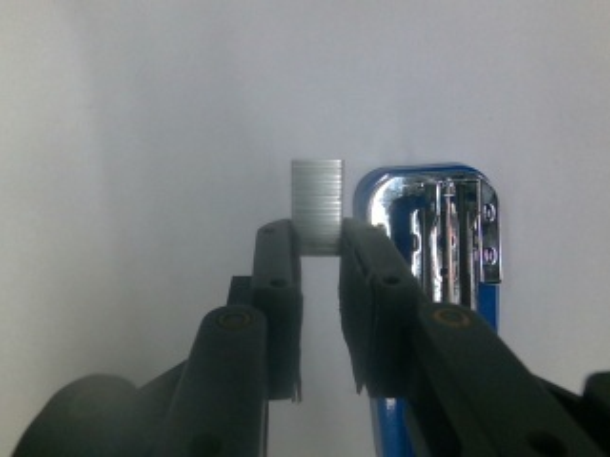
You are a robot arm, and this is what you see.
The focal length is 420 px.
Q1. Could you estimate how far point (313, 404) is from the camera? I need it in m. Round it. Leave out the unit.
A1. 0.19

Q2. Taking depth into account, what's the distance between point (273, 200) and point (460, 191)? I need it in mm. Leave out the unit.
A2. 77

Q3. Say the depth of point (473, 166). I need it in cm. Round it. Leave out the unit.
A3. 18

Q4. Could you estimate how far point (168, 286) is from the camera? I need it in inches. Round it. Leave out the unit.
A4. 7

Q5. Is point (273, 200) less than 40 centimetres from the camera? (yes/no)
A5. yes

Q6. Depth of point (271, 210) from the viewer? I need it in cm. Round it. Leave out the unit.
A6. 18

